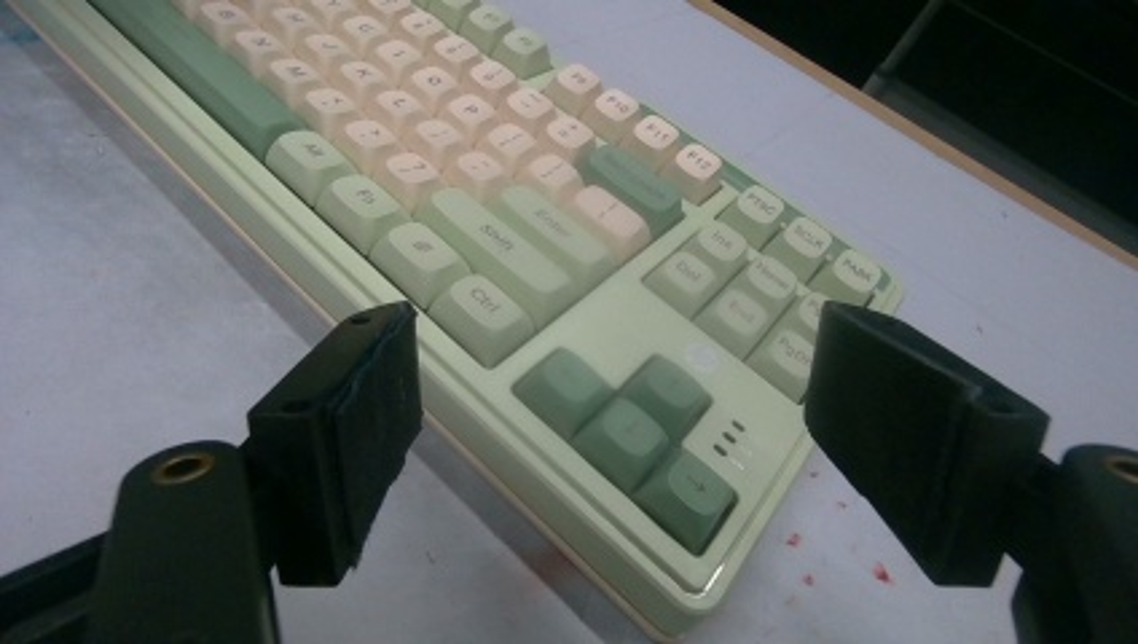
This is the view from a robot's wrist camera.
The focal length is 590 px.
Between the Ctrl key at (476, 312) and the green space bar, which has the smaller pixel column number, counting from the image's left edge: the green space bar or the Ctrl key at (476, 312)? the green space bar
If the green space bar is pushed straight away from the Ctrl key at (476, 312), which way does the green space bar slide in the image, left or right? left
